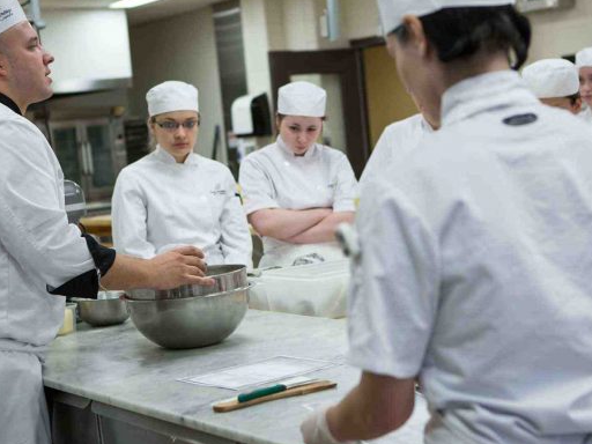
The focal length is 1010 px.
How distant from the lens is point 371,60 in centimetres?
1088

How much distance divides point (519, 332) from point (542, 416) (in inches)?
4.4

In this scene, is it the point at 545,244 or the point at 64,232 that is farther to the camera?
the point at 64,232

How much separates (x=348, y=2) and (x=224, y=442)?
8.84m

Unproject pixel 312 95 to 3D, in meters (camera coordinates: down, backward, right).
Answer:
(-0.55, -4.41, 0.07)

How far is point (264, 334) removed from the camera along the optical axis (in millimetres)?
2663

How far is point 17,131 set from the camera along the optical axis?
2186mm

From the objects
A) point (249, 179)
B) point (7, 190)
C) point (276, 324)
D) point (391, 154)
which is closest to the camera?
point (7, 190)

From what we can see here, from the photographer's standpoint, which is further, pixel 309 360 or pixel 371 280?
pixel 309 360

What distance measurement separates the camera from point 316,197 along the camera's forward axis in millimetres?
4426

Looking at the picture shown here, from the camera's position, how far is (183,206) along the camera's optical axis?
409 cm

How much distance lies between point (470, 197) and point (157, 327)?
1438mm

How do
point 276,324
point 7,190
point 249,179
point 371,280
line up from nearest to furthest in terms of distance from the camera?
point 371,280 → point 7,190 → point 276,324 → point 249,179

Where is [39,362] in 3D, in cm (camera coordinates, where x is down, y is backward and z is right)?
(33, -238, -60)

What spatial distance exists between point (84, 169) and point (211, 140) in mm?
1668

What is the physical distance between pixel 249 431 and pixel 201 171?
2.54m

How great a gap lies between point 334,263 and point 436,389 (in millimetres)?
1725

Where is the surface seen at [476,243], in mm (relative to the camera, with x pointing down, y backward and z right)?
(25, -1194, 214)

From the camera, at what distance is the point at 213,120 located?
11369 millimetres

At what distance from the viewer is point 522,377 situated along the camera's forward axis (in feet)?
4.04

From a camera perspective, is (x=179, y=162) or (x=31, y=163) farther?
(x=179, y=162)

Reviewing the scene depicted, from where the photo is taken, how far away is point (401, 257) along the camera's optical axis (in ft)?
3.91

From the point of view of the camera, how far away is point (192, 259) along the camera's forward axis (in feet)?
7.91
